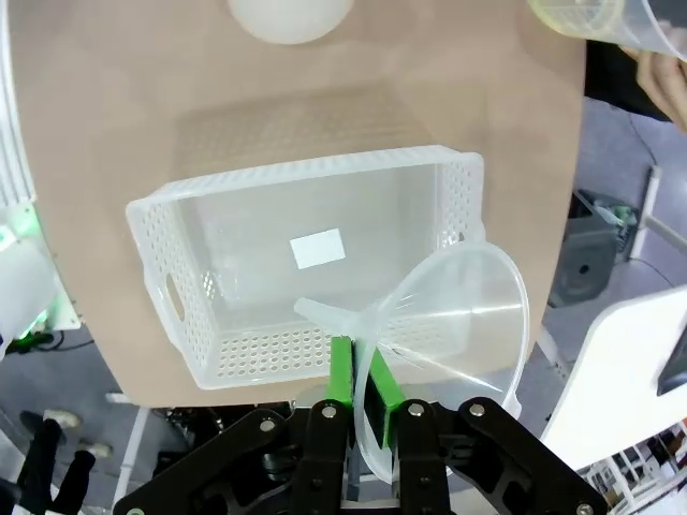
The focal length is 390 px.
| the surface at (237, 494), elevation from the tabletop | 11.9 in |
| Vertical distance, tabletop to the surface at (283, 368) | 2.5 in |
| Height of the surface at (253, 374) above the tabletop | 2.7 in |
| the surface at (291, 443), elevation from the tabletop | 11.3 in |
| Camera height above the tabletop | 13.8 in |
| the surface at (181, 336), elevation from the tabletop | 2.8 in |
